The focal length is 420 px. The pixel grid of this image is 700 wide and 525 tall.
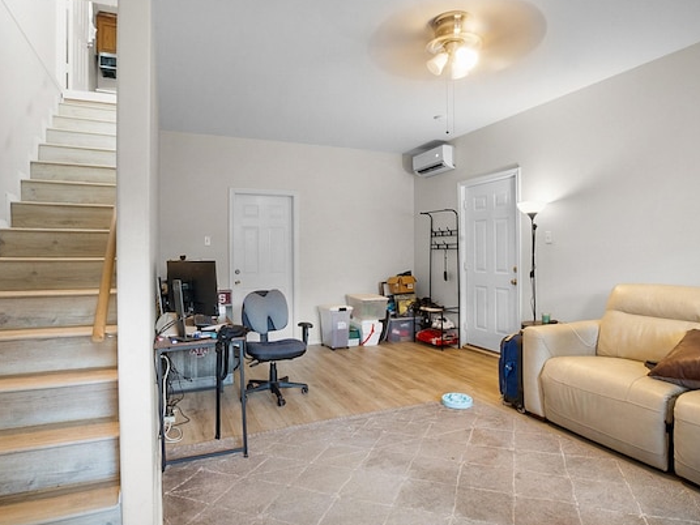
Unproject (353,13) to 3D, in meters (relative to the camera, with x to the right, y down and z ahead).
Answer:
(0.02, -1.54, 2.61)

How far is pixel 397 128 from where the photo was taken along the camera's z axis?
497 centimetres

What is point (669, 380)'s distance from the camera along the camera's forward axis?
2358 mm

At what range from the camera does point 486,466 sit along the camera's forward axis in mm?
2378

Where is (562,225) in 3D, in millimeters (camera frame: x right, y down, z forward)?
(2023, -356, 4040)

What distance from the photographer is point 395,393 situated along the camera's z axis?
11.8ft

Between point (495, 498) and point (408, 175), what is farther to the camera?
point (408, 175)

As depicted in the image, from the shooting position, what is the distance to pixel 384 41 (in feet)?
9.65

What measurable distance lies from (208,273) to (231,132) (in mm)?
2921

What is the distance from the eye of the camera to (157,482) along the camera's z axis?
213cm

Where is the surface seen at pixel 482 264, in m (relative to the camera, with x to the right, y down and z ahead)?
(1.59, 0.02, 5.08)

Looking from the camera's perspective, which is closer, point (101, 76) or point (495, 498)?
point (495, 498)

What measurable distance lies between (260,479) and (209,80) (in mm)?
3108

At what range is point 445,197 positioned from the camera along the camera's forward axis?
222 inches

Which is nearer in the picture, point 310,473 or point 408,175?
point 310,473

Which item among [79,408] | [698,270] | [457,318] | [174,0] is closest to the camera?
[79,408]

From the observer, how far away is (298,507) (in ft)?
6.63

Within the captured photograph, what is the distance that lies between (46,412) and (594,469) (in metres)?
2.84

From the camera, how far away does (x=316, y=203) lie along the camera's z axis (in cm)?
571

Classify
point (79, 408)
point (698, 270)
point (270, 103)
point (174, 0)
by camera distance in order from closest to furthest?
1. point (79, 408)
2. point (174, 0)
3. point (698, 270)
4. point (270, 103)

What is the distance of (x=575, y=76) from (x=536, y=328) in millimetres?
2164

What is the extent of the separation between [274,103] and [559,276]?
3225 mm

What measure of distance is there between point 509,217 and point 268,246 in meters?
2.97
